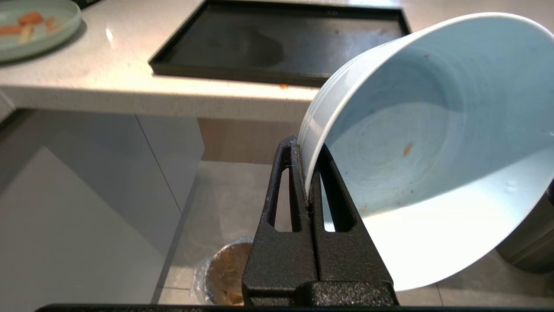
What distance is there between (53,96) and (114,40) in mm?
135

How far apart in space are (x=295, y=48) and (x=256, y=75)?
0.101 metres

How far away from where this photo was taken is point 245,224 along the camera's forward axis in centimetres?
114.3

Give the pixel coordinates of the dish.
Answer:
[424, 143]

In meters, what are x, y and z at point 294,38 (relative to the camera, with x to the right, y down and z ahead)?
(0.026, -0.191, 0.444)

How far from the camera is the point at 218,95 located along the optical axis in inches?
13.80

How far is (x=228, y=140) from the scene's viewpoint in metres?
1.459

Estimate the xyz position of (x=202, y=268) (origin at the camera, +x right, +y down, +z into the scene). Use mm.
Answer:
(-196, 285, 742)

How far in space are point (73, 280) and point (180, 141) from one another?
55.9cm

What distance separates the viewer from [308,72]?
377 mm

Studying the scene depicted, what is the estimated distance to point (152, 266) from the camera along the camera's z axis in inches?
34.02

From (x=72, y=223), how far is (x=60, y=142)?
156mm

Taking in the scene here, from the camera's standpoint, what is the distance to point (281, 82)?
36.3cm

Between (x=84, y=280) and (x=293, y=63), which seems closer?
(x=293, y=63)

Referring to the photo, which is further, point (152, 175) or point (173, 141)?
point (173, 141)

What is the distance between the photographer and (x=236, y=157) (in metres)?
1.382

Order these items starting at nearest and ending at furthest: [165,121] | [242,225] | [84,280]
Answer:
[84,280] → [165,121] → [242,225]

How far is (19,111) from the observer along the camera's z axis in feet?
1.362
